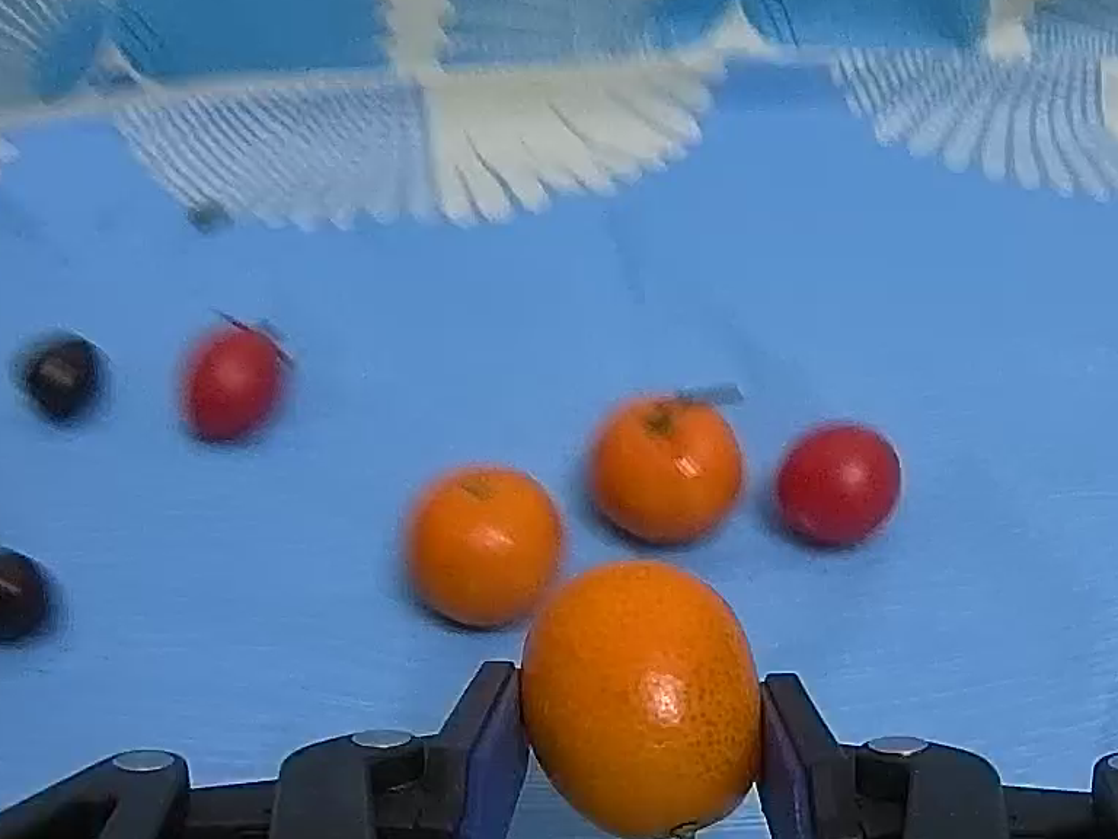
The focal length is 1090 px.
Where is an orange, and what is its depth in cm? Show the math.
Location: (488, 533)
Opposite edges: (484, 465), (484, 627)
Apparent size = 627 − 465 = 162 px
True size ≈ 3.7 cm
Depth = focal length × true size ÷ apparent size = 1090 × 3.7 ÷ 162 = 24.9 cm
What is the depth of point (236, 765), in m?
0.214
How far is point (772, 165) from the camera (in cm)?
40.6
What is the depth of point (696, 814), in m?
0.122
